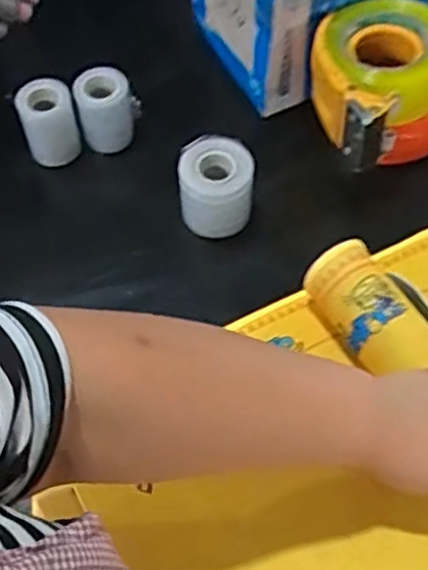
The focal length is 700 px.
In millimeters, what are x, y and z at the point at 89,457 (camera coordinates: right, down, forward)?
(-71, 98, 388)

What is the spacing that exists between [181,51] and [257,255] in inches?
10.73

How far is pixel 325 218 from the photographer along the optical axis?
71.4 centimetres

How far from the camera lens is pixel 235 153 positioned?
2.208ft

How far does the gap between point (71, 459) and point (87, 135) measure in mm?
439

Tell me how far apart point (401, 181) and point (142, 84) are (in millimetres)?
293

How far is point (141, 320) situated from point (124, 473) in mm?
91

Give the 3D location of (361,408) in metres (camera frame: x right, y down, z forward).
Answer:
(0.093, 0.078, 0.435)

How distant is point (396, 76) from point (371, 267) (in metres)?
0.21

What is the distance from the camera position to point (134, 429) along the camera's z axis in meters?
0.39

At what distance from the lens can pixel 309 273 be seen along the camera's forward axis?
22.82 inches

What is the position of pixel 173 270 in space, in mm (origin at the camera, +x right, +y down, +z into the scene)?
(-38, -11, 677)

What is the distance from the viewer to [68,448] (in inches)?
14.98

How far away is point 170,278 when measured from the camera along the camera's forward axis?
0.68m

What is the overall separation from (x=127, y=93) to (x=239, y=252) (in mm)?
189

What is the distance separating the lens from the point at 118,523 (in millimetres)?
499

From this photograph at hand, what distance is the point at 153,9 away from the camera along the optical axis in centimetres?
91.3

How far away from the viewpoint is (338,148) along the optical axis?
2.223 ft
